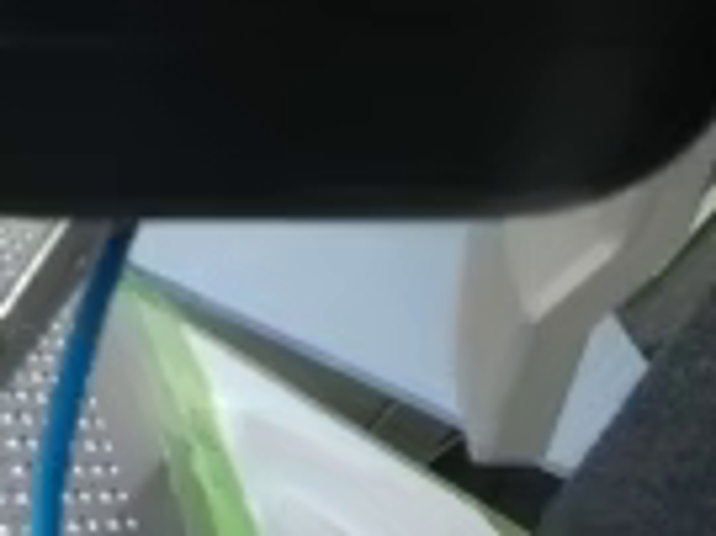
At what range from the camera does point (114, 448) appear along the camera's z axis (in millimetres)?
616

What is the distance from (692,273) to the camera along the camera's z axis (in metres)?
1.429

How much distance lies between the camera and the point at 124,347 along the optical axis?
754 mm

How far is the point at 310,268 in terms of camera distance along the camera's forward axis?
1101 mm

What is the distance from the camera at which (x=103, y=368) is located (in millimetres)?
697

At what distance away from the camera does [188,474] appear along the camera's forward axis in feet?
2.123

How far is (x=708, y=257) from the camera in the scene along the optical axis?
142.5cm

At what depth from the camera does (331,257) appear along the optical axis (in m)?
1.165

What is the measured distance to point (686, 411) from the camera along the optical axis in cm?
90.5
